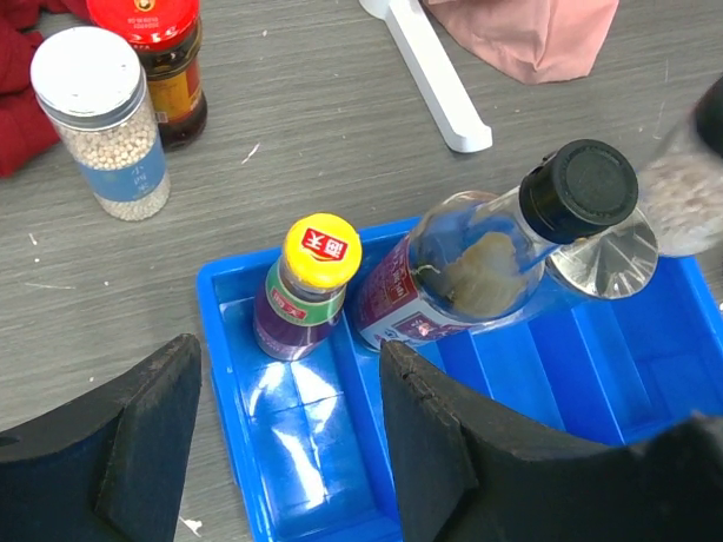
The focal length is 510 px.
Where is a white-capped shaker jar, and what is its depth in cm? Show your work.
Position in the image: (86, 73)
Endpoints: (64, 141), (151, 105)
Apparent size = √((151 - 64)² + (141 - 105)²) = 94 px
True size ≈ 5.3 cm
Distance = focal length × true size / apparent size = 510 × 5.3 / 94 = 28.8 cm
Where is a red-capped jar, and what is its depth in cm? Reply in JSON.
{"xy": [159, 26], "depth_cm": 29.8}
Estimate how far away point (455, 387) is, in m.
0.101
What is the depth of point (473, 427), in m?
0.079
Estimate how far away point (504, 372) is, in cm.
40.9
